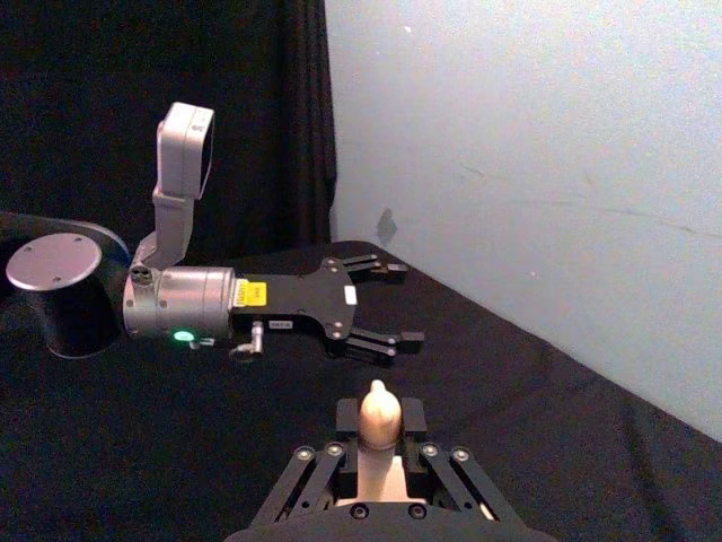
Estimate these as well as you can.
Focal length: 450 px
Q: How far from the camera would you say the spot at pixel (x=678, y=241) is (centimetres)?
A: 39.4 centimetres
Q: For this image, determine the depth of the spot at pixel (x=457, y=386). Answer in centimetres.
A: 45.8 centimetres
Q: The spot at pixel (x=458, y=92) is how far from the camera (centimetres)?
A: 59.6 centimetres
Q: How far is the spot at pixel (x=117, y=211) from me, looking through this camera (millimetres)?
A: 823 millimetres
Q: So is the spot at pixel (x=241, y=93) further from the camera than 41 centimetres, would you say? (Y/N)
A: Y
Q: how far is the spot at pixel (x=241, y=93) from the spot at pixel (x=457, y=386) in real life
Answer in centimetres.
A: 69.6 centimetres
